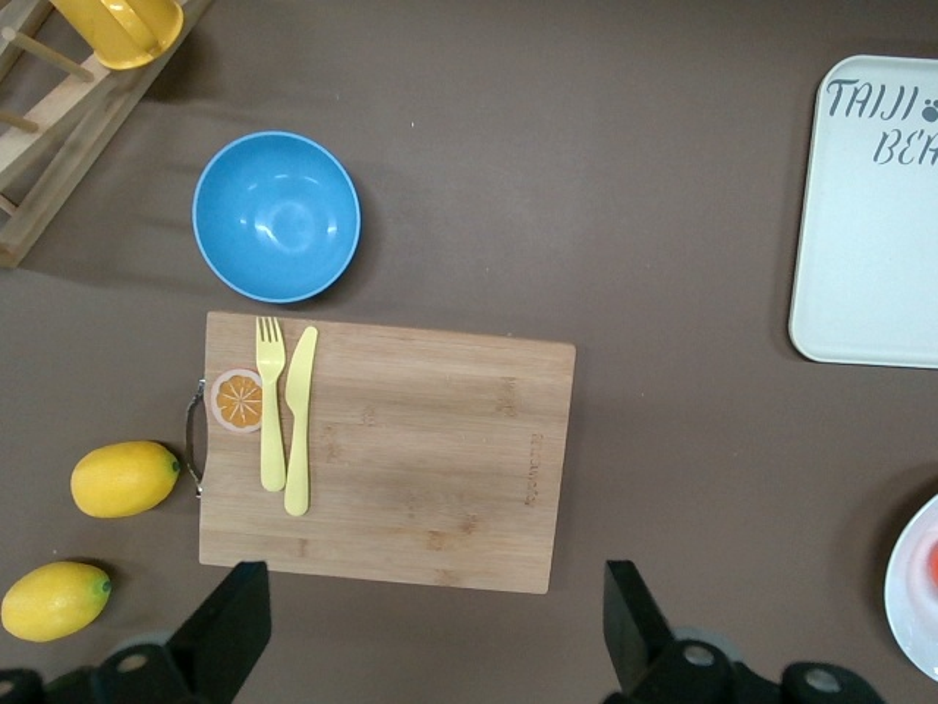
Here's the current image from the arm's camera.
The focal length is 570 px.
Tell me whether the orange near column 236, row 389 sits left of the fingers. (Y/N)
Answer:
Y
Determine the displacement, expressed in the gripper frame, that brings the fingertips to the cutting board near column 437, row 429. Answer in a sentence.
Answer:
You'd move 23 mm to the left, 32 mm down and 346 mm forward.
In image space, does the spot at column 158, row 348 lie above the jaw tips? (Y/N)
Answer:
Y.
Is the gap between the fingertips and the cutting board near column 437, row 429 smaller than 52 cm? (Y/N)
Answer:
Y
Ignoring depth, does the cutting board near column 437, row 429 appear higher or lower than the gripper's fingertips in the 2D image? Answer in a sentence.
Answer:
The cutting board near column 437, row 429 is higher in the 2D image.
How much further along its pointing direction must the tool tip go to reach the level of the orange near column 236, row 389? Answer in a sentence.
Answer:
Counting only the direction the gripper points, the orange near column 236, row 389 is ahead of the jaw tips by 338 mm.
